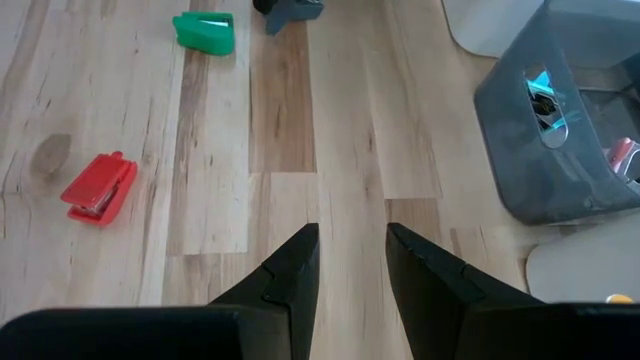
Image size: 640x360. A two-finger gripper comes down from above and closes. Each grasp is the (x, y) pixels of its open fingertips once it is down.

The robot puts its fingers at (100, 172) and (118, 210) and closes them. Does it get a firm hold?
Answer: No

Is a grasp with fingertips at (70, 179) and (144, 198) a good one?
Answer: Yes

